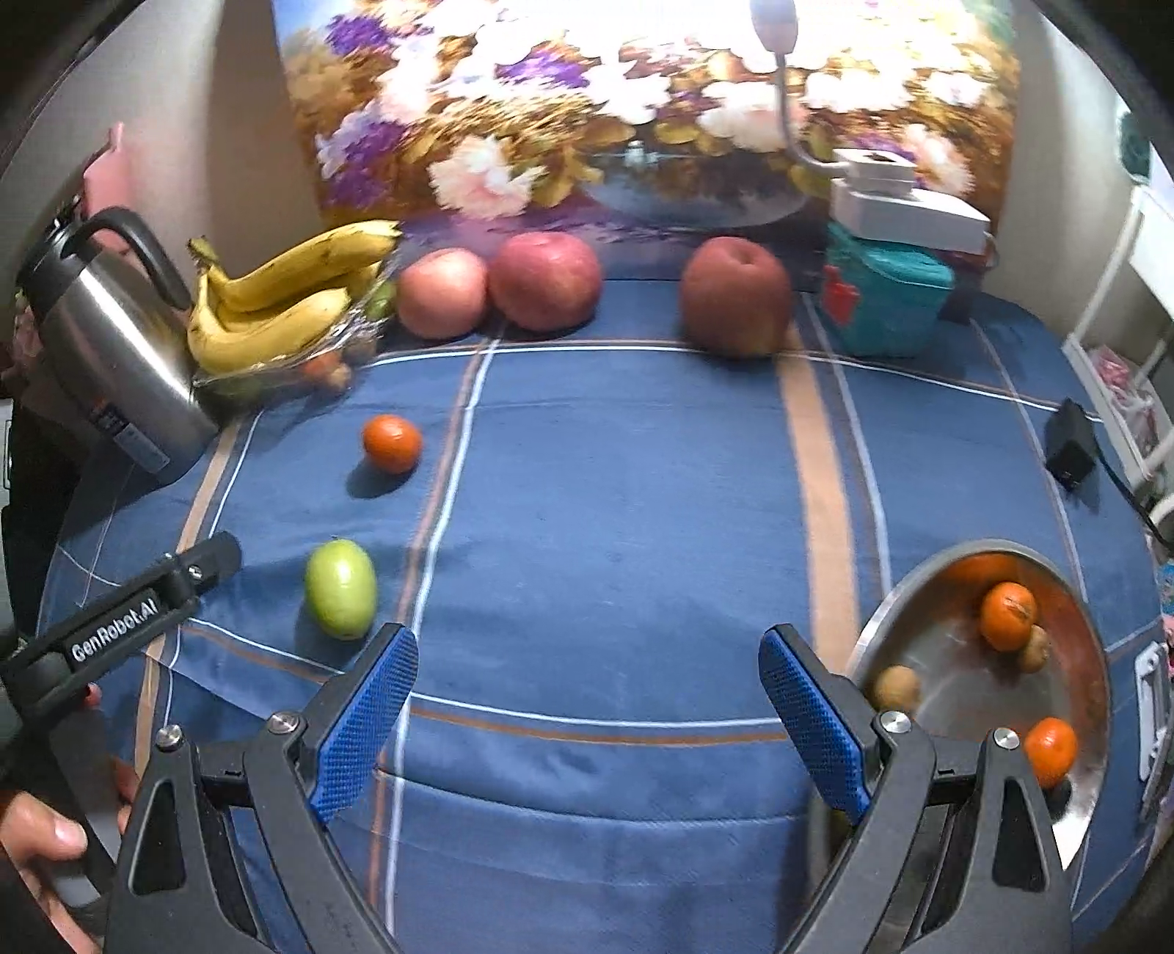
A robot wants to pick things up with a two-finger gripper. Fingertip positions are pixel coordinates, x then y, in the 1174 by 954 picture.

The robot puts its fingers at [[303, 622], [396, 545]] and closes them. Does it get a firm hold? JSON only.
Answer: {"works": true}

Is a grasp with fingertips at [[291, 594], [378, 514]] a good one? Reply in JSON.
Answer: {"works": false, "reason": "slips"}

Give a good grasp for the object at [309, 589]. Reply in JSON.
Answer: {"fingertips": [[315, 667], [398, 527]]}

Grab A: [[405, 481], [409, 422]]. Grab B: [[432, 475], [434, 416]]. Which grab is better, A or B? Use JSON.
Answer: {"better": "A", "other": "slips"}

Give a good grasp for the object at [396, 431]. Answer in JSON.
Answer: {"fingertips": [[364, 480], [434, 425]]}

